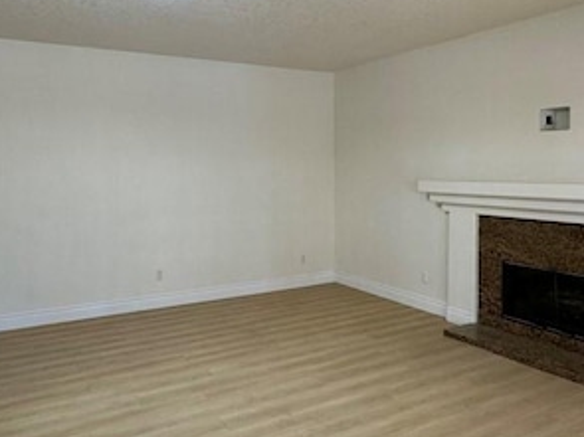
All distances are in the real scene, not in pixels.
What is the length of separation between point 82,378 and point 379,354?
2.26 metres

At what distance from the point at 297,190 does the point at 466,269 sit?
2.29 metres

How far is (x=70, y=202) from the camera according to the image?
4915 millimetres

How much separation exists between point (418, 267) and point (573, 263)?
1.63m

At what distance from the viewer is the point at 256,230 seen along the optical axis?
19.9 ft

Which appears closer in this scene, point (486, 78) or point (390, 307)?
point (486, 78)

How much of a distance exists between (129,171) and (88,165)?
1.39 feet

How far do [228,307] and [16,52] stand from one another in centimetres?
330

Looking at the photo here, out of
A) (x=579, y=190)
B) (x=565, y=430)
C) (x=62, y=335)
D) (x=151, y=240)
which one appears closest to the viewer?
(x=565, y=430)

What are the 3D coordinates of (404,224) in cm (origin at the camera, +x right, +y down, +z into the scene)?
(122, 3, 558)

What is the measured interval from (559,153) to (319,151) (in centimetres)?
296

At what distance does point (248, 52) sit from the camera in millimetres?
5120

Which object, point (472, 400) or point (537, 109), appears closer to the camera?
point (472, 400)

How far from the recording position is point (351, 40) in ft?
15.4

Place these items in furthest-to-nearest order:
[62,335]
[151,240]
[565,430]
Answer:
1. [151,240]
2. [62,335]
3. [565,430]

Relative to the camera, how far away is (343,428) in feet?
9.98

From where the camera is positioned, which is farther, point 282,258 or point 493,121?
point 282,258

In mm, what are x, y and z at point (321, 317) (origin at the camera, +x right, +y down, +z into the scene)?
(282, 958, 5144)

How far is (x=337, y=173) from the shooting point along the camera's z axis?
6525 millimetres

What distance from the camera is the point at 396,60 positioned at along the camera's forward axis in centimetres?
546

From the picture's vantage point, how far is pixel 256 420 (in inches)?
122

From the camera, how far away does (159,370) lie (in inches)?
150

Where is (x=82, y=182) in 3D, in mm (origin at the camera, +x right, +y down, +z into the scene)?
(-2123, -381, 4952)
